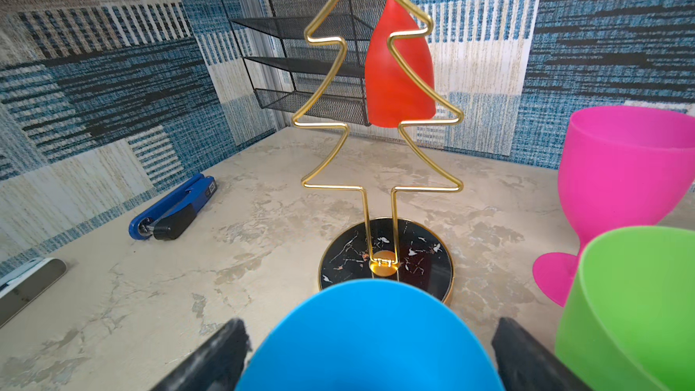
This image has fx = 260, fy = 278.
Judged from the camera's view, is the sentence 'the blue stapler is not on the gripper's right' false or true? -> True
Which side of the blue stapler do I put my fingers on to slide it farther from the gripper, left or right, in the camera view? -> Right
